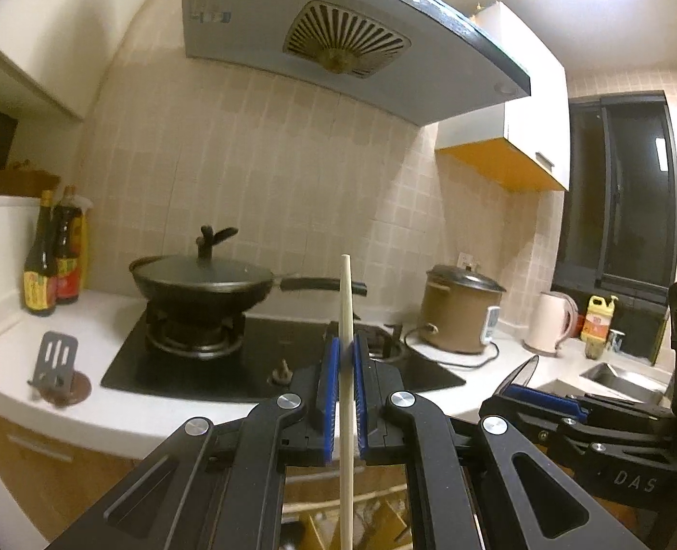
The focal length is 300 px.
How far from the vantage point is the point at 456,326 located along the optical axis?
817 millimetres

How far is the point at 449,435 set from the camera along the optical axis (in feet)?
0.208

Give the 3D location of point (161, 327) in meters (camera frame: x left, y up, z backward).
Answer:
(0.373, -0.112, -0.537)

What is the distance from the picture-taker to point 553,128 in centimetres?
86.0

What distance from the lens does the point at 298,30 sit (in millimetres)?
559

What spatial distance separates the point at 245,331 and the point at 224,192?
408 mm

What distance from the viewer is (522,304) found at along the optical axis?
46.05 inches

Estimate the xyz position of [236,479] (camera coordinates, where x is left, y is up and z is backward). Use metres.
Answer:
(0.023, -0.046, -0.052)

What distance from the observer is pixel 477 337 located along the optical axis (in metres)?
0.809

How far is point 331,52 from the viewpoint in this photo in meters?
0.610

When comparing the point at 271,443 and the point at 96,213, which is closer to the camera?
the point at 271,443

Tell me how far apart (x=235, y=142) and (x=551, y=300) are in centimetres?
121.5

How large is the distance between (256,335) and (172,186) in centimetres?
48.9

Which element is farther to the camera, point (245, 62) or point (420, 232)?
point (420, 232)

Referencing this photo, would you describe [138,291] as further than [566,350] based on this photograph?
No

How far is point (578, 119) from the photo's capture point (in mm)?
1155

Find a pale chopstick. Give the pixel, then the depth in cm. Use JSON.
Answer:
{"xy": [345, 385], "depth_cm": 11.1}

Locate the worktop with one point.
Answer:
(107, 414)

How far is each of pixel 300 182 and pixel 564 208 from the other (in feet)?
4.866
